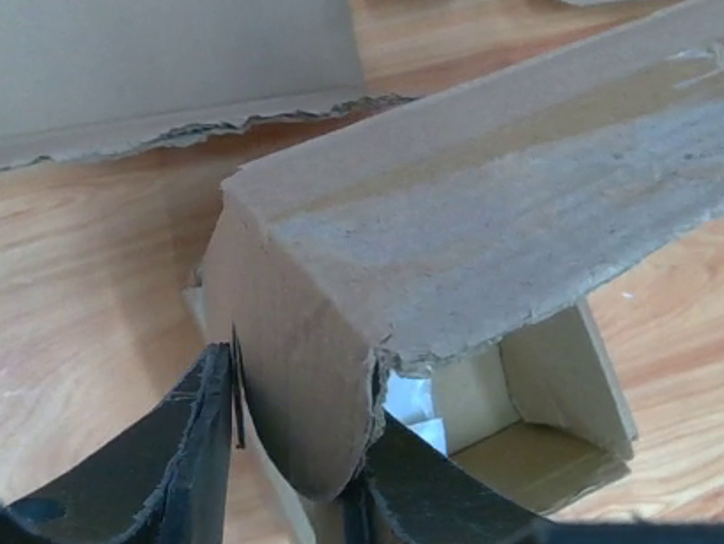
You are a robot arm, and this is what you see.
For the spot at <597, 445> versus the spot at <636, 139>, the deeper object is the spot at <597, 445>.
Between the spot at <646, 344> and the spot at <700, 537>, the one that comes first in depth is the spot at <700, 537>.
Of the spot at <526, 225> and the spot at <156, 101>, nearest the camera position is the spot at <526, 225>.
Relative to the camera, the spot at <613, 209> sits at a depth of 4 inches.
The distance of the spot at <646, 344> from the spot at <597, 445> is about 3 inches.
